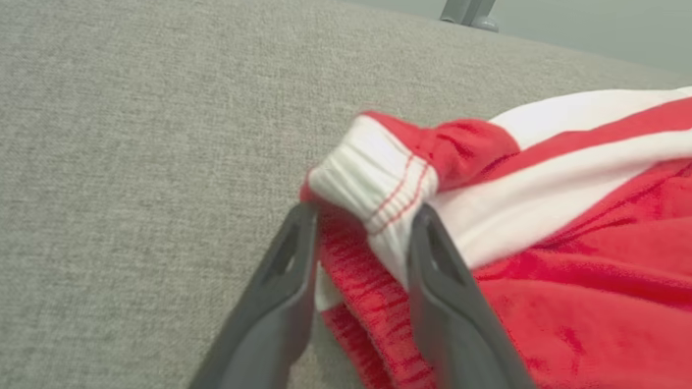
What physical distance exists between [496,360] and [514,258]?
0.060 meters

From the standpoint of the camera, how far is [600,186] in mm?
139

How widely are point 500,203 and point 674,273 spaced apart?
4.6cm

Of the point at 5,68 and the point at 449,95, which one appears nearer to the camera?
the point at 5,68

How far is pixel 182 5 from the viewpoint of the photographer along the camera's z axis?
0.720 ft

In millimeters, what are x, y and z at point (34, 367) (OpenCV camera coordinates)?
(-66, 37, 101)

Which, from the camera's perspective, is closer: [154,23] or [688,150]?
[688,150]

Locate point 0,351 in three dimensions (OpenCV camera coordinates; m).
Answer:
(-0.074, 0.034, 0.101)

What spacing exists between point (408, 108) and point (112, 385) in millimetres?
145

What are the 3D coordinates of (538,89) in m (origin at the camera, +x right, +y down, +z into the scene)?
(0.098, -0.053, 0.242)

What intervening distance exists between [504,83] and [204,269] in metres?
0.180

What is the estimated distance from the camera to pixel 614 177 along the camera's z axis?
0.142 m

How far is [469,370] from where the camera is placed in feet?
0.220

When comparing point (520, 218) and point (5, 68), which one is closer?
point (520, 218)

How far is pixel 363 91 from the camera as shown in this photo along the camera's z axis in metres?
0.200

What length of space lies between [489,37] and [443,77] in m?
0.086

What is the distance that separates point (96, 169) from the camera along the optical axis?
0.140 meters

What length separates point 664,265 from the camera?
0.120m

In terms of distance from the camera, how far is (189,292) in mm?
120

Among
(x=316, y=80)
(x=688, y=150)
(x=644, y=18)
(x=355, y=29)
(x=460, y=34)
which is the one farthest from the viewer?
(x=644, y=18)

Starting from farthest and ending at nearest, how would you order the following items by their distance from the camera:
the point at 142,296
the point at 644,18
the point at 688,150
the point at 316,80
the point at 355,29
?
the point at 644,18
the point at 355,29
the point at 316,80
the point at 688,150
the point at 142,296

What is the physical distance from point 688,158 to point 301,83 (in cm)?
14.0

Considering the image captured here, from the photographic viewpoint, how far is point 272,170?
0.156 meters
